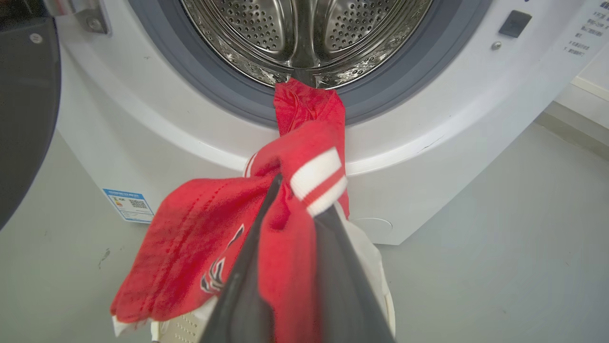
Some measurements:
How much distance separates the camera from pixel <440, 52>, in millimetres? Pixel <440, 52> sits about 242 millimetres away.
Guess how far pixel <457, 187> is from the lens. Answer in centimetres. I'd say 38.1 centimetres.
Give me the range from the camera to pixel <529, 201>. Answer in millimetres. Looks like 759 millimetres.
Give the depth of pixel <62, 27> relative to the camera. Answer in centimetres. Roughly 21.5 centimetres from the viewpoint.
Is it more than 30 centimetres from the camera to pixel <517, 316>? Yes
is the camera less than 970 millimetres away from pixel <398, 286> Yes
